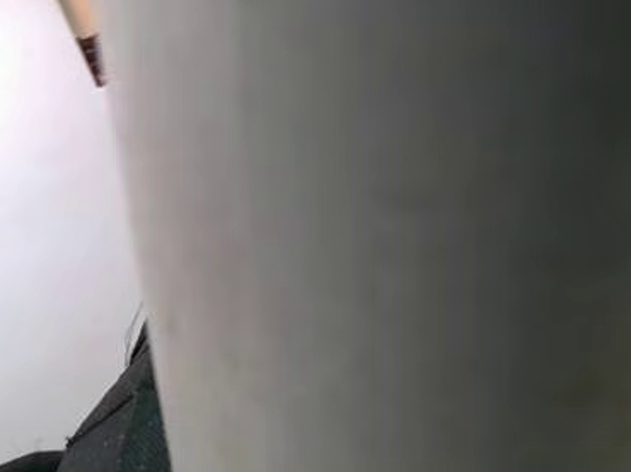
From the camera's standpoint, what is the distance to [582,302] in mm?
48

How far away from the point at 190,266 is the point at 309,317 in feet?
0.04

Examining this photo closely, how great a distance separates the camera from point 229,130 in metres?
0.05

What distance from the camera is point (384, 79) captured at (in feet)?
0.14

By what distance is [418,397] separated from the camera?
2.06 inches

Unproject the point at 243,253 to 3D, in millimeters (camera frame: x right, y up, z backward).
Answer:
(-5, -1, -52)

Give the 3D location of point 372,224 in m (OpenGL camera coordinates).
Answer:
(0.004, 0.001, -0.047)

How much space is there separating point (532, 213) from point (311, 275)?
0.052 feet

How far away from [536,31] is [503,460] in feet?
0.11

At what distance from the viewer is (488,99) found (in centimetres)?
4.3

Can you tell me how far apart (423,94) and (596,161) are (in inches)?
0.46

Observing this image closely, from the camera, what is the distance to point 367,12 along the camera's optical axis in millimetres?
42

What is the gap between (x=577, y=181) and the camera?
4.4cm

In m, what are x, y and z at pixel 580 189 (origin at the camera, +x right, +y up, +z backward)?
(0.017, 0.003, -0.045)

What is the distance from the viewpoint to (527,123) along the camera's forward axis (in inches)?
1.69

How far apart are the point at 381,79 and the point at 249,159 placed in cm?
1.1

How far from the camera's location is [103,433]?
72 mm
